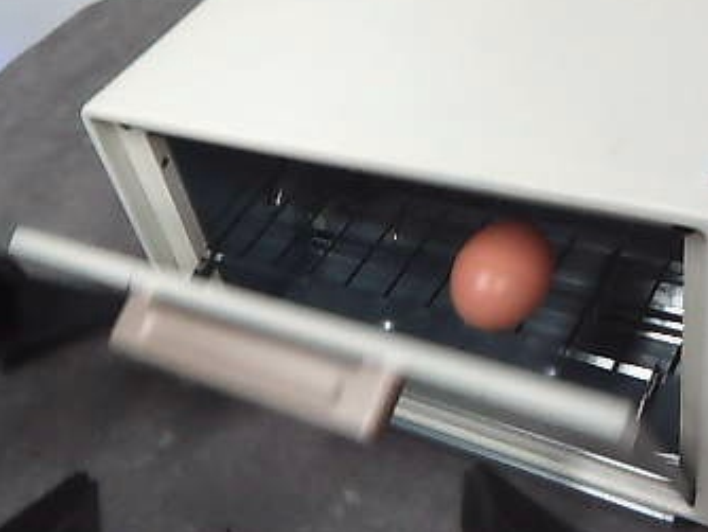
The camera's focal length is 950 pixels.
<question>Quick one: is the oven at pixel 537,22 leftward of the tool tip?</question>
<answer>nope</answer>
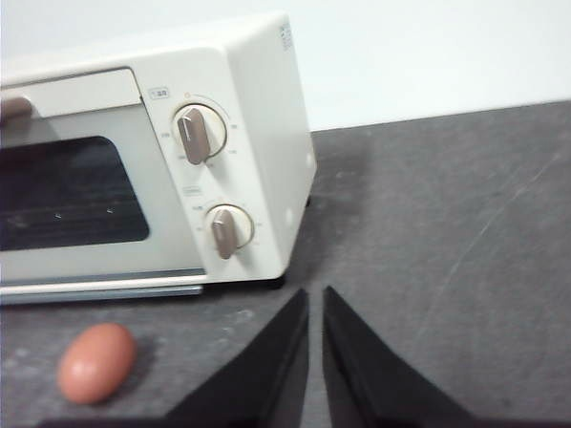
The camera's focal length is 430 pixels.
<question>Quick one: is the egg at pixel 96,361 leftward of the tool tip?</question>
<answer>yep</answer>
